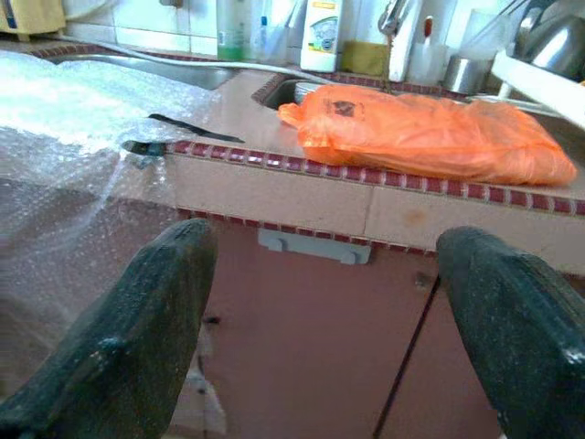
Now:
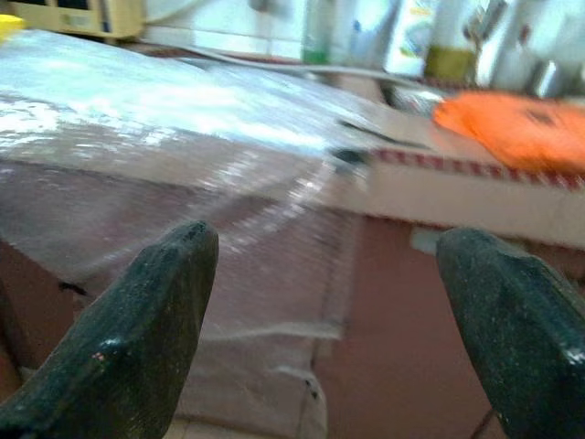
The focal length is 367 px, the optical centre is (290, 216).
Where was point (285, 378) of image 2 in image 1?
hidden
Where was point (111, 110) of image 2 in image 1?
out of view
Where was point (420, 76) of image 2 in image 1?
[334, 72]
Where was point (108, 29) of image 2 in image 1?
[14, 26]
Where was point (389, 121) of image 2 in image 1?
[231, 115]
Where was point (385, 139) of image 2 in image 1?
[198, 132]
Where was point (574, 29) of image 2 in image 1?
[480, 24]
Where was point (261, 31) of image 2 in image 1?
[181, 28]
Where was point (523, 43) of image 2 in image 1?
[431, 38]
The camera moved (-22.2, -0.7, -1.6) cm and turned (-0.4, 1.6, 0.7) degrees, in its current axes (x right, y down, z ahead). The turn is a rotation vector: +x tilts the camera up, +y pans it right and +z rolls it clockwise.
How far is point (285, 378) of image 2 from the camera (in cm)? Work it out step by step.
In image 1: hidden, so can't triangulate
Depth ≈ 68.4 cm
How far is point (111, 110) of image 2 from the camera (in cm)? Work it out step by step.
In image 1: out of view, so can't triangulate
Depth ≈ 40.6 cm
